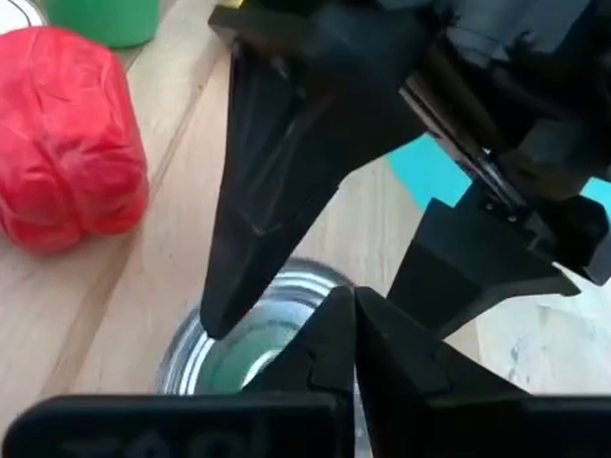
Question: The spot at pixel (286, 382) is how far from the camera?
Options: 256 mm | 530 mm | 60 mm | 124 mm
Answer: 60 mm

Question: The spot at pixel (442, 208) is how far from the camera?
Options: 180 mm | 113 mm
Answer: 180 mm

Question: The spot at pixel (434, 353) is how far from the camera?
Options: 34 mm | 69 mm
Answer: 69 mm

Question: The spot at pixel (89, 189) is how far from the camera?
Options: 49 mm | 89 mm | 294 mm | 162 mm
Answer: 162 mm

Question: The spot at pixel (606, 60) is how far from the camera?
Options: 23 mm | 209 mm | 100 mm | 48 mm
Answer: 100 mm

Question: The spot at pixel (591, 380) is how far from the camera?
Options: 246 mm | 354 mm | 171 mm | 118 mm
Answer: 246 mm

